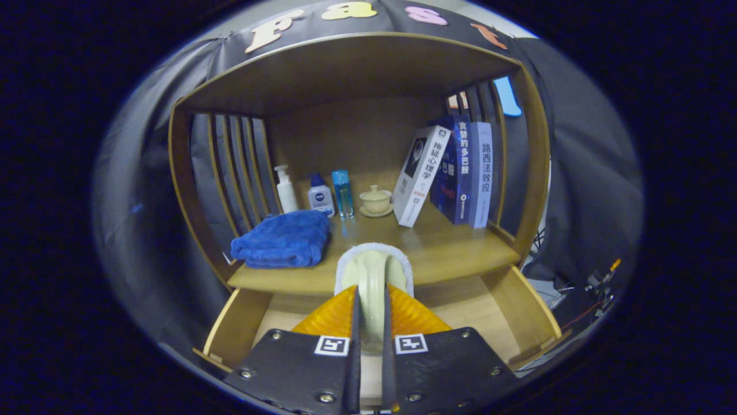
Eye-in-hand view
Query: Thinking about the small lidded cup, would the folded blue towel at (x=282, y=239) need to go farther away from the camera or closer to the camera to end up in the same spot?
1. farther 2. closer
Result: 1.
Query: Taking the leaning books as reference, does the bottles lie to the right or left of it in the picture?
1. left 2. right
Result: 1.
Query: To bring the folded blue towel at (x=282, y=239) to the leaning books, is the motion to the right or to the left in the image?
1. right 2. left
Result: 1.
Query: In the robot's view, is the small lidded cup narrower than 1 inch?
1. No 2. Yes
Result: 1.
